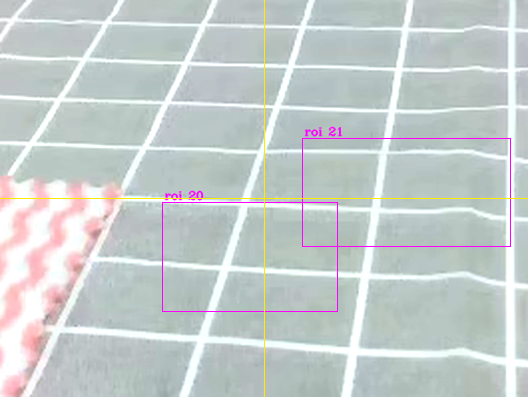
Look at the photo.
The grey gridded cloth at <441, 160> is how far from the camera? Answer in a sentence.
Judging by eye, the grey gridded cloth at <441, 160> is 0.461 m from the camera.
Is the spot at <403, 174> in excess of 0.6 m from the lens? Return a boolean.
False
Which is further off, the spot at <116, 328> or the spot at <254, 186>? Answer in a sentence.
Given the spot at <116, 328> and the spot at <254, 186>, the farther one from the lens is the spot at <254, 186>.
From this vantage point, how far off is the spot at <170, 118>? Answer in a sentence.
The photo places the spot at <170, 118> at a depth of 0.502 m.
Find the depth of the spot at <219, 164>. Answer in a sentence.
The depth of the spot at <219, 164> is 0.469 m.
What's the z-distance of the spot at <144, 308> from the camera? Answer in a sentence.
Judging by eye, the spot at <144, 308> is 0.391 m from the camera.
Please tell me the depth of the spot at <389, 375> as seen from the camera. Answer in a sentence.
In this image, the depth of the spot at <389, 375> is roughly 0.357 m.
